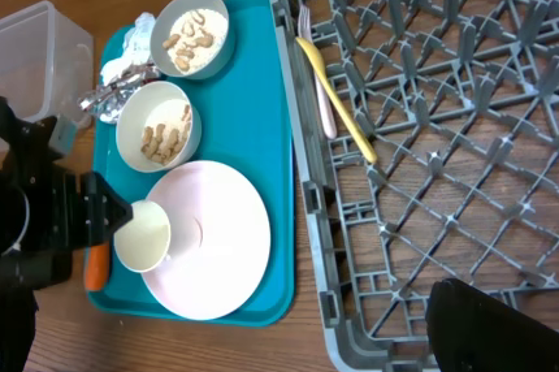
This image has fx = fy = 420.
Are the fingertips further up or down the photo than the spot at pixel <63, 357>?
up
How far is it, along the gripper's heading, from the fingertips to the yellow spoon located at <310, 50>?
37.7 cm
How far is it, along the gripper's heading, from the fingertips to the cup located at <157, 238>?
30.0 cm
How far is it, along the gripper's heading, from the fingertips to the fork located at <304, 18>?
43.5 cm
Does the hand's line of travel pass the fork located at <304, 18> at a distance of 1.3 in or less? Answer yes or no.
no
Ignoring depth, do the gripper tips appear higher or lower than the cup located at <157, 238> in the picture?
lower
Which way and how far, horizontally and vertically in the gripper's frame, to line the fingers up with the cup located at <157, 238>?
8.0 cm left, 21.0 cm down
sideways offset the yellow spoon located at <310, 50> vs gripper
8.2 cm right
